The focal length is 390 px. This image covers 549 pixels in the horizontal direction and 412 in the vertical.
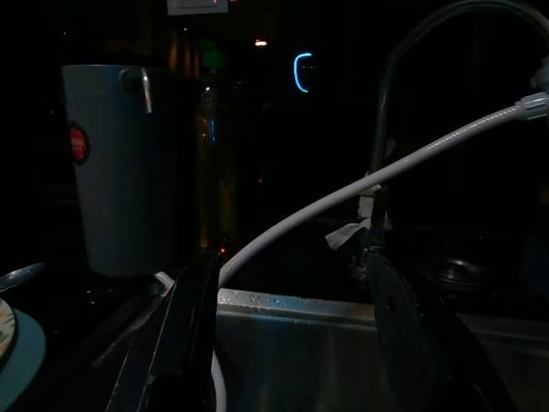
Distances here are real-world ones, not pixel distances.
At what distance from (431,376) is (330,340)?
0.385 m

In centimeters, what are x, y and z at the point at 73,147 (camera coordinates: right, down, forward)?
(-22.9, -6.7, 42.6)

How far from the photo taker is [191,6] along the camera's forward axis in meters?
0.487

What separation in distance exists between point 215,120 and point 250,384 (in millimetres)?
318

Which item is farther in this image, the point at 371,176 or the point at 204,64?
the point at 204,64

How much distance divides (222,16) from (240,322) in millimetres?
385

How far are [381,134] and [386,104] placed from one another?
3.3 cm

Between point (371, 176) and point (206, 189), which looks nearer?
point (371, 176)

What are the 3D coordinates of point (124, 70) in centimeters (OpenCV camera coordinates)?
(-15.6, -14.2, 39.2)

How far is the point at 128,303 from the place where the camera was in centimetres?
43.1

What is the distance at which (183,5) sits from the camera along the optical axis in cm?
48.8

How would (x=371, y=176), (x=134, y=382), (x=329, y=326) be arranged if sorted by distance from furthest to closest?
(x=329, y=326)
(x=371, y=176)
(x=134, y=382)

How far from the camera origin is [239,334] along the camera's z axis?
1.472 ft

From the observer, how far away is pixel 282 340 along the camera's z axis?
0.443 metres

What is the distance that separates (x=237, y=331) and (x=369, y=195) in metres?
0.219

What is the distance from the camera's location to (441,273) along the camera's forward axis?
0.459 meters

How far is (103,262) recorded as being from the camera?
454 millimetres

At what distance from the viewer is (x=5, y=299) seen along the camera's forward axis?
38.8cm

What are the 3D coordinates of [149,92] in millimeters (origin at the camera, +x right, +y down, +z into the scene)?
(-115, -105, 348)

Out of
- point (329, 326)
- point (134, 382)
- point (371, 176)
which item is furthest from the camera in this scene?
point (329, 326)

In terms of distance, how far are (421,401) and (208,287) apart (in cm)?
4.9

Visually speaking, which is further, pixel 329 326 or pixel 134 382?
pixel 329 326

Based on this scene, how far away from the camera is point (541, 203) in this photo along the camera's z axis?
1.443 ft
